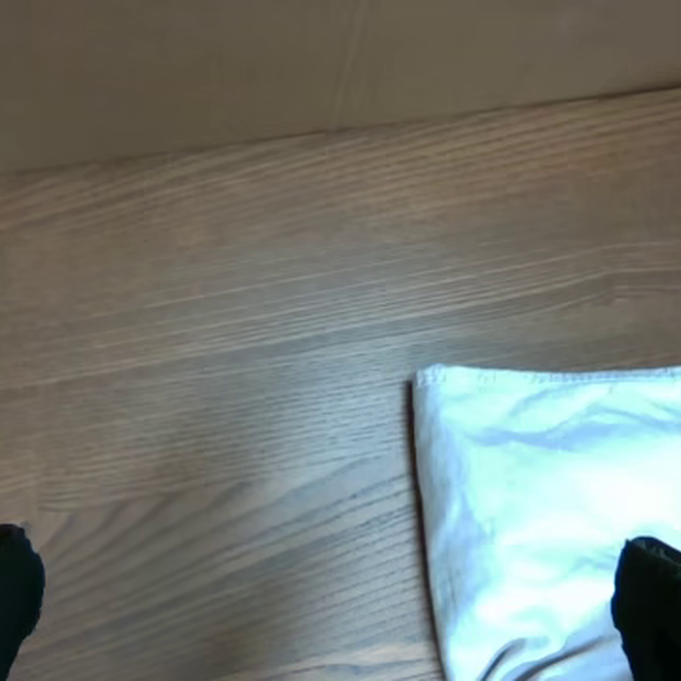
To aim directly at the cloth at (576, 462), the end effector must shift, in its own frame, down.
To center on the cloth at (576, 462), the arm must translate right.
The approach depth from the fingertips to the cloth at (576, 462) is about 0.28 m.
